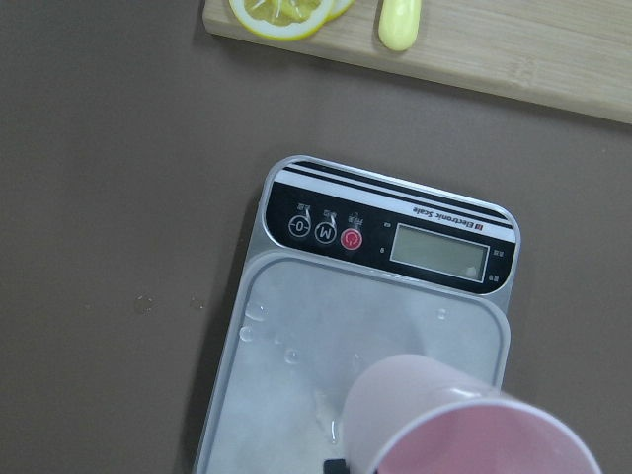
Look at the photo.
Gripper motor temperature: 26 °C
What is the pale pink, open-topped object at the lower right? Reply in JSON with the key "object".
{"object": "cup"}
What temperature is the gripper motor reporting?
26 °C
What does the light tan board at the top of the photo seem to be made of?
Wood or bamboo
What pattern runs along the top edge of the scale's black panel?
Light stripes run lengthwise along the top edge of the black panel.
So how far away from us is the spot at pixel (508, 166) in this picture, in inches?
about 11 in
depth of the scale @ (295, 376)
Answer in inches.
about 9 in
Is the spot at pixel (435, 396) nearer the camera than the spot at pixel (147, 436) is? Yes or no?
yes
